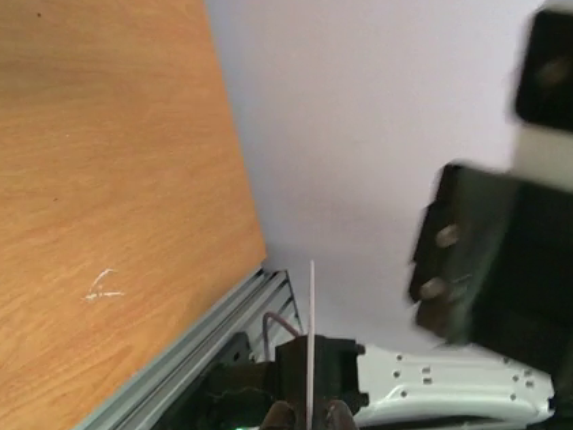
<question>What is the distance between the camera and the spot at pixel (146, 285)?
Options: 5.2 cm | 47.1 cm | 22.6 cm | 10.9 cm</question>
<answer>47.1 cm</answer>
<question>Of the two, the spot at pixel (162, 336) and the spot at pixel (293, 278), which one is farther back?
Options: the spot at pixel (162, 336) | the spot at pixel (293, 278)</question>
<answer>the spot at pixel (293, 278)</answer>
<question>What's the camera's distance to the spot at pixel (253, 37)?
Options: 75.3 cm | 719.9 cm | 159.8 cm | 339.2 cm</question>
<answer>75.3 cm</answer>
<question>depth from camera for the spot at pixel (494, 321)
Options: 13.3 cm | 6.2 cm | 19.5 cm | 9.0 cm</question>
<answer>19.5 cm</answer>
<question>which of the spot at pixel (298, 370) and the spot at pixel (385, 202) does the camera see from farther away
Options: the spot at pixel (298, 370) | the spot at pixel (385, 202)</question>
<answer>the spot at pixel (385, 202)</answer>
